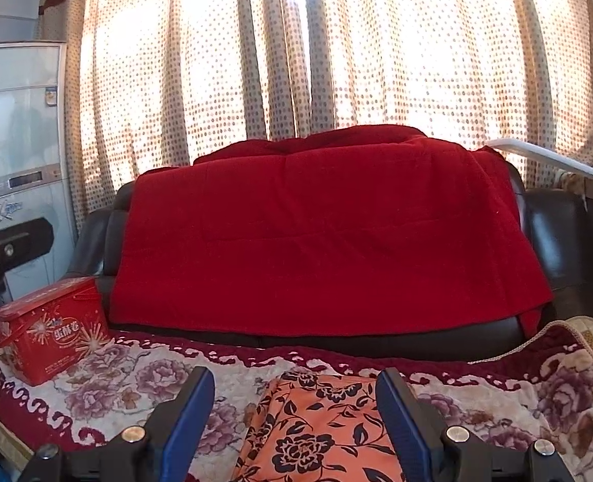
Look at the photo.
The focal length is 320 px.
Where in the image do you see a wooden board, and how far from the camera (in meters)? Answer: I can't find the wooden board in this picture.
How far back from the lens is the surface at 89,352 (meters)? Answer in a sentence. Answer: In camera coordinates, the surface at 89,352 has a depth of 0.694 m.
Give the pixel coordinates of a red blanket. Answer: 322,239
What's the depth of the surface at 184,330 in this frame (meters)? Answer in a sentence. Answer: The surface at 184,330 sits 0.803 m from the camera.
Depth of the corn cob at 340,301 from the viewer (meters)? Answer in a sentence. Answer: The camera can't see the corn cob from here.
What's the depth of the red tin box in this frame (meters)? Answer in a sentence. Answer: The red tin box appears at a camera distance of 0.595 m.
